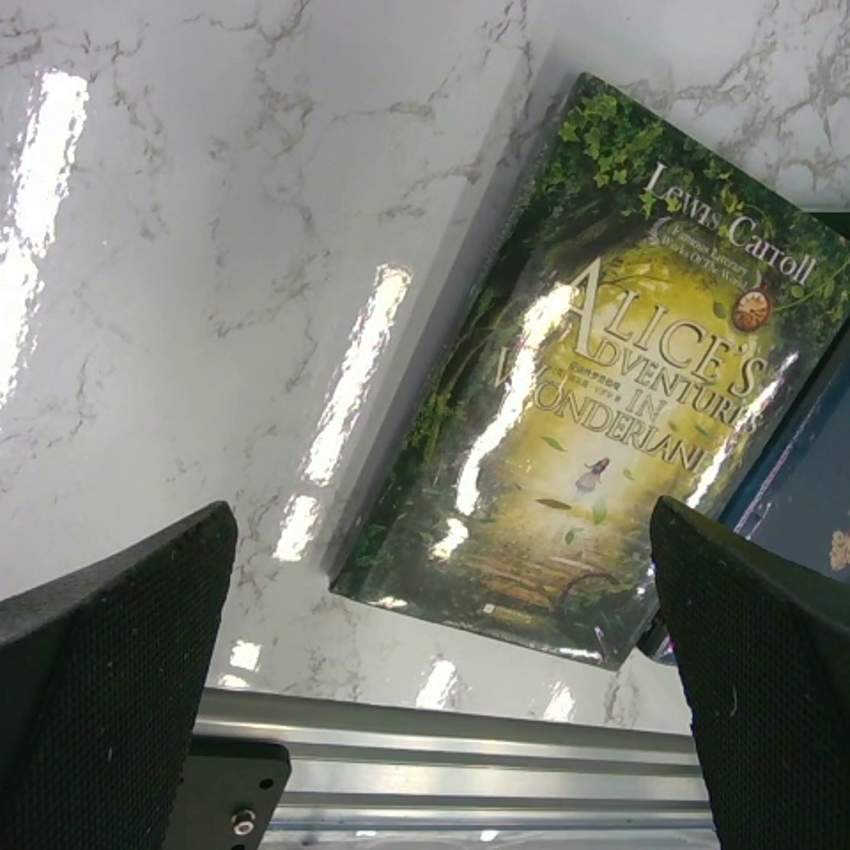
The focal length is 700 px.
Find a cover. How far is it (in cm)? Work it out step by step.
Pixel: (661, 301)
Edges: (501, 636), (730, 166)
Size in the image = √((730 - 501)² + (636 - 166)²) = 523 px
Actual size ≈ 21.2 cm
Depth = focal length × actual size / size in the image = 700 × 21.2 / 523 = 28.4 cm
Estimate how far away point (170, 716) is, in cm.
11.7
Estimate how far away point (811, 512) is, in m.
0.323
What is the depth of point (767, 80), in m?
0.276
